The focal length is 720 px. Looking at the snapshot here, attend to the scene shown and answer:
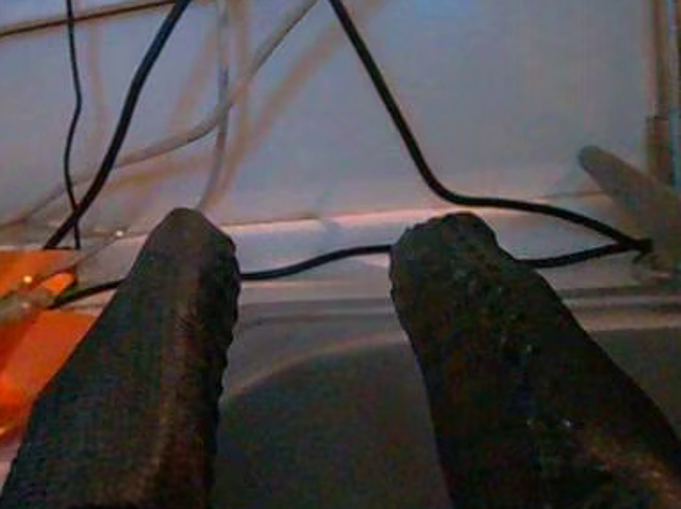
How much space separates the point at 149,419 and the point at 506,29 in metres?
0.412

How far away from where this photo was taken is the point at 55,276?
1.128ft

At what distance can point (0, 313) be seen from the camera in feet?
0.954

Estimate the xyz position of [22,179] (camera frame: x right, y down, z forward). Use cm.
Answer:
(-24.0, -5.6, 50.8)

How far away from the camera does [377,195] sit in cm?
47.5

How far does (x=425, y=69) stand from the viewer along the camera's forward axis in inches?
17.41

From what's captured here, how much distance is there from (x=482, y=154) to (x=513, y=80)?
0.164ft

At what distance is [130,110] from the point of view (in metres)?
0.406

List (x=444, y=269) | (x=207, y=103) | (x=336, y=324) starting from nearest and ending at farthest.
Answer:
(x=444, y=269)
(x=336, y=324)
(x=207, y=103)

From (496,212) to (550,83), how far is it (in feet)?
0.279

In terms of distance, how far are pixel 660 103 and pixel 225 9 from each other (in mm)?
260

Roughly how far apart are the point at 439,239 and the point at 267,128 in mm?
385

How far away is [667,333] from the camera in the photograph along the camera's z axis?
14.64 inches

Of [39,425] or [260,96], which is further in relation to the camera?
[260,96]

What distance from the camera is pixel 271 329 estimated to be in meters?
0.407

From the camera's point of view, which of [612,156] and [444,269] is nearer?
[444,269]

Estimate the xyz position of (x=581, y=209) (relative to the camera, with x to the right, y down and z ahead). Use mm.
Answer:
(143, -28, 437)

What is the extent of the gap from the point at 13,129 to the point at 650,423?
52.0cm

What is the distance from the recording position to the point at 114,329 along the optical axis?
7.3 centimetres

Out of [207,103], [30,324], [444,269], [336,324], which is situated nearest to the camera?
[444,269]

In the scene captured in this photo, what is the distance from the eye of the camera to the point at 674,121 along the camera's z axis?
38.2cm

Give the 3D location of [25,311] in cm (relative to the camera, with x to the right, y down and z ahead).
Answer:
(-13.8, 2.6, 30.0)

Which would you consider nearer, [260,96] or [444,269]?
[444,269]
